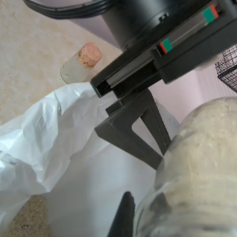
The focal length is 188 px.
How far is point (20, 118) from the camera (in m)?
0.121
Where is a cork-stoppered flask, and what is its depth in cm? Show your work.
Position in the image: (81, 64)
Edges: (65, 81), (98, 48)
Apparent size = √((98 - 65)² + (81 - 48)²) = 47 px
True size ≈ 12.4 cm
Distance from the camera = focal length × true size / apparent size = 188 × 12.4 / 47 = 49.6 cm
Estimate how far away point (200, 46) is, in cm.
8.7
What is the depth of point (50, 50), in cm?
50.0
